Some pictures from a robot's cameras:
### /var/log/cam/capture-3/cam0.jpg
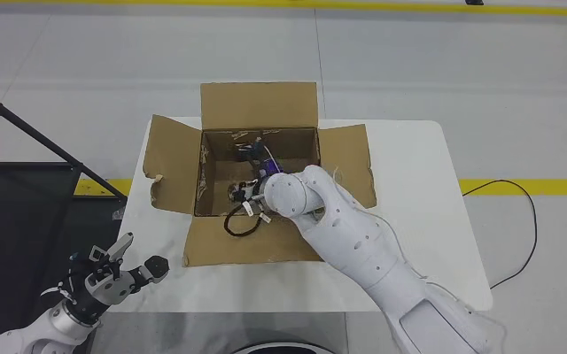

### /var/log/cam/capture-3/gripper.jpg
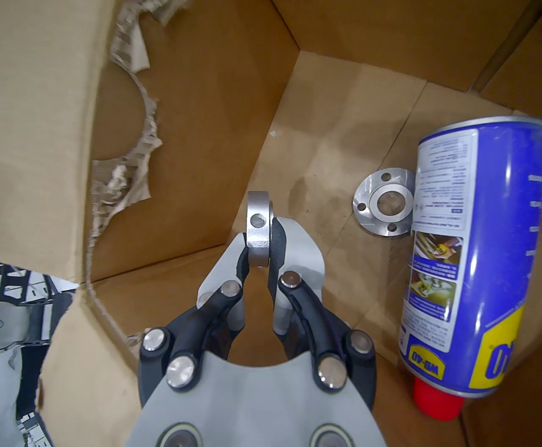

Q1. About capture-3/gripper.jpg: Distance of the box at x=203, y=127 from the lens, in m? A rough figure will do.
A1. 0.15

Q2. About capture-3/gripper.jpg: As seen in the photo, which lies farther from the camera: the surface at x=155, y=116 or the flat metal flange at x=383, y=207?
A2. flat metal flange at x=383, y=207

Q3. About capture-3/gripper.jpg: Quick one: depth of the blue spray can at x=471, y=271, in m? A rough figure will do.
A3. 0.10

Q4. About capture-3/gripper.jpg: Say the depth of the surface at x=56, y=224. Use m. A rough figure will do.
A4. 0.11

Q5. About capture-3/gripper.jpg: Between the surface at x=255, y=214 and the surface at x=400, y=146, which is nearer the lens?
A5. surface at x=255, y=214

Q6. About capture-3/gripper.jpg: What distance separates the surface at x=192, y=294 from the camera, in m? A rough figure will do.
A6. 0.18

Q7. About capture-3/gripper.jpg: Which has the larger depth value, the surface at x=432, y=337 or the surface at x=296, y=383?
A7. surface at x=432, y=337

